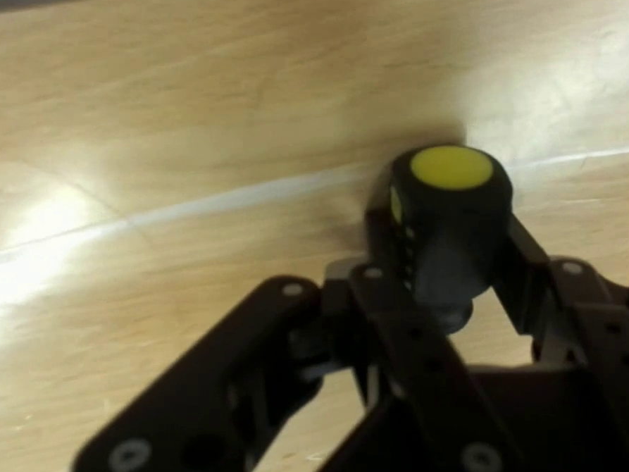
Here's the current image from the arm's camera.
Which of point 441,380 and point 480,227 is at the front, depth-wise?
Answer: Point 441,380
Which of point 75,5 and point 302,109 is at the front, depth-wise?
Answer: Point 75,5
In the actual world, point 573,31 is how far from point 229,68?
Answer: 9.8 centimeters
